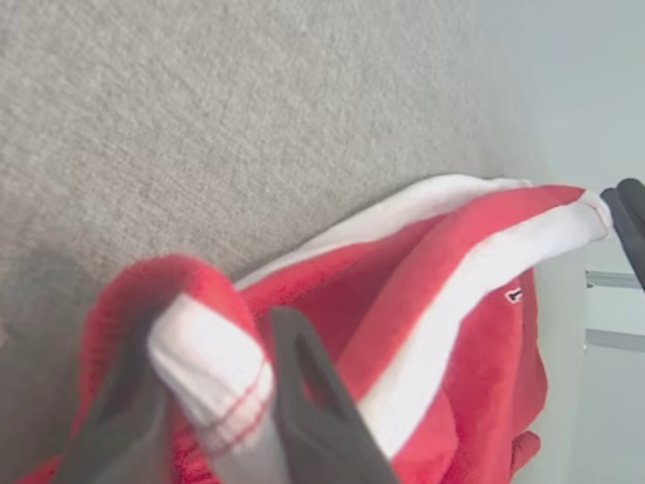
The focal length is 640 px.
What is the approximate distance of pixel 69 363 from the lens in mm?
119

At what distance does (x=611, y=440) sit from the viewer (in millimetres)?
1093

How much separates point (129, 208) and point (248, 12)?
0.07 m

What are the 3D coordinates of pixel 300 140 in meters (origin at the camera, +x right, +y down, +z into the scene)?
(-0.007, -0.031, 0.198)

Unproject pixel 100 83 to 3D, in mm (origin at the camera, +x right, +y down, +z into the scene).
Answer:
(-44, -32, 124)

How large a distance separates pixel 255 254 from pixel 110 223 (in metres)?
0.06

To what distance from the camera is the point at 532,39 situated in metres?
0.76

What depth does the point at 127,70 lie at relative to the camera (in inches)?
5.13

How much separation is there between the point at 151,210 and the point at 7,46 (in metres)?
0.05

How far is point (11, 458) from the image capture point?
109 millimetres

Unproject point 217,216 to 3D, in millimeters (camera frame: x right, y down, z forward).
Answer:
(-27, -7, 161)

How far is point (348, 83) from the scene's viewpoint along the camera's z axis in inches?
8.83

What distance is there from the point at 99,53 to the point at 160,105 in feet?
0.07

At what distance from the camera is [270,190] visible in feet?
0.60

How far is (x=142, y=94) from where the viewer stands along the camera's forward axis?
0.13 m

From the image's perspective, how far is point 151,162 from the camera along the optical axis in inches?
5.43

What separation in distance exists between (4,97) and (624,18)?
729 mm

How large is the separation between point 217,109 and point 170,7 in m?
0.03
